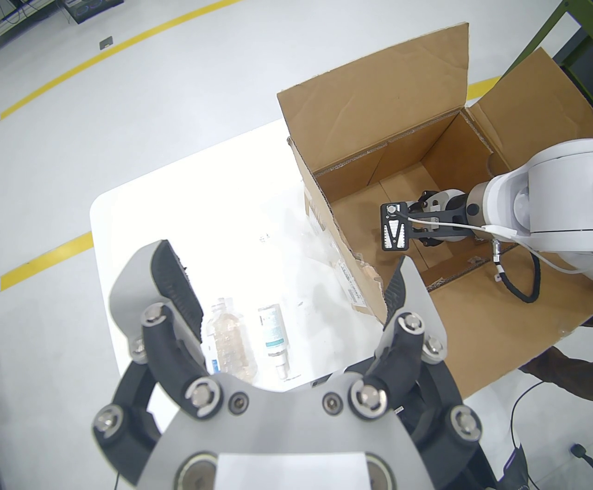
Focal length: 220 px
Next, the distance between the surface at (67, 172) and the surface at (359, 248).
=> 65.0 in
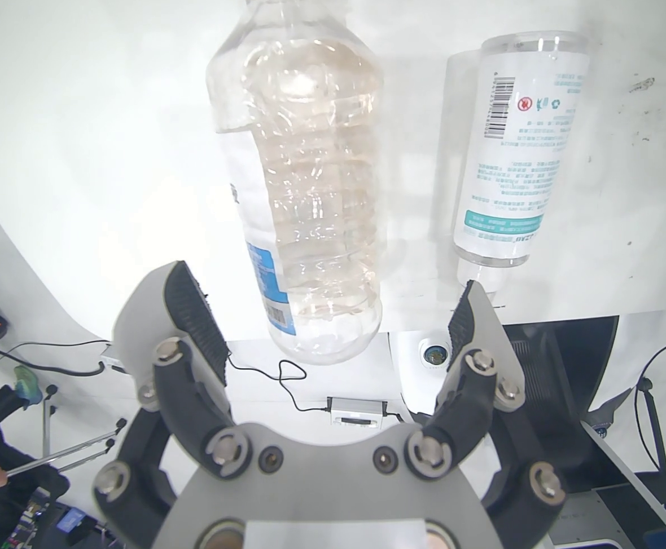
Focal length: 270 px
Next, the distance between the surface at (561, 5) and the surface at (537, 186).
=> 3.2 in
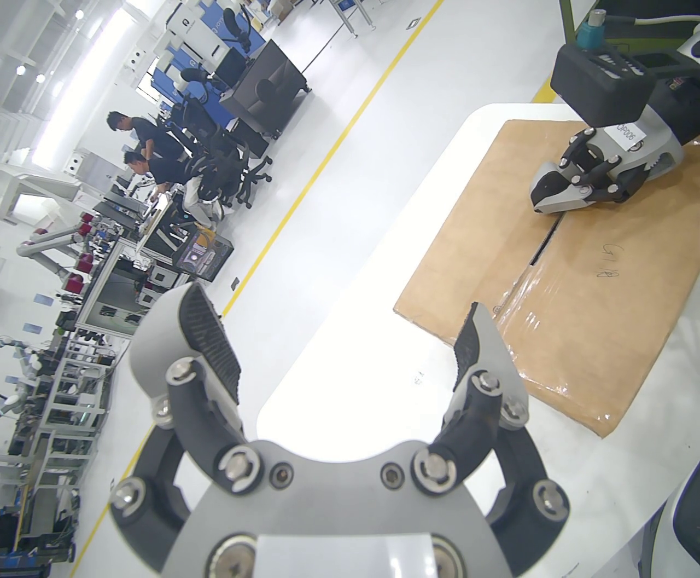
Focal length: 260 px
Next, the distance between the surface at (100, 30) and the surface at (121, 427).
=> 266.8 in
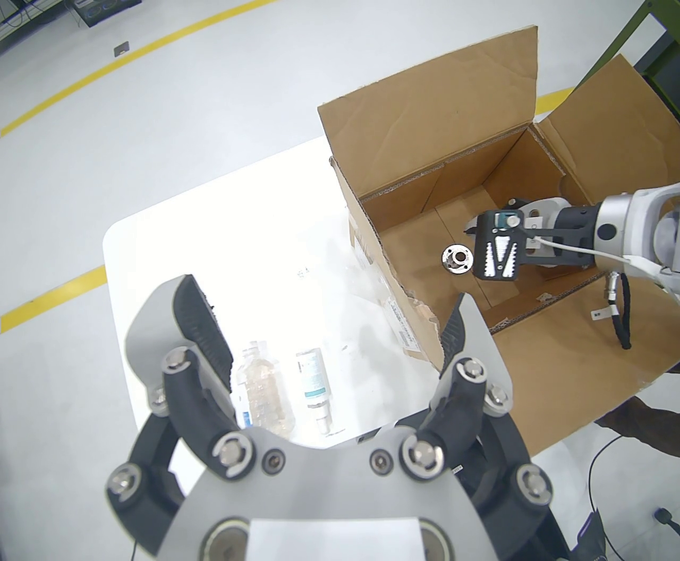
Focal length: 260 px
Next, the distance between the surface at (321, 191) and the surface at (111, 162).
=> 52.8 in
